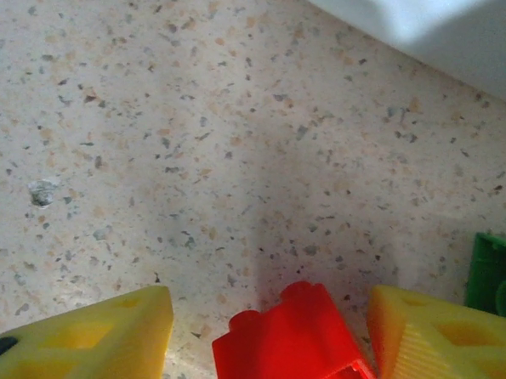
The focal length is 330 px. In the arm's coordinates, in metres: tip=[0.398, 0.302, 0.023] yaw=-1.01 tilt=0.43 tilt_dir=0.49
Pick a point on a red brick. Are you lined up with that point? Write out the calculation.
Red brick: at (288, 345)
Spot straight below the gripper: (269, 302)
Offset right in the picture ≈ 0.003 m
Offset up in the picture ≈ -0.003 m
Picture right, in the arm's axes = (cos(yaw), sin(yaw)) = (cos(-1.01), sin(-1.01)) = (0.532, -0.847)
Picture up, in the arm's axes = (-sin(yaw), cos(yaw)) = (0.847, 0.532)
Move = offset right · picture right + offset up · picture up = 0.003 · (0.532, -0.847) + (-0.003) · (0.847, 0.532) = (-0.001, -0.004) m
Goal = tip + move = (0.398, 0.302) + (-0.001, -0.004) = (0.397, 0.298) m
Length of the move = √((-0.001)² + (-0.004)²) = 0.004 m
Lined up (within 0.02 m)? 0.004 < 0.02, so yes
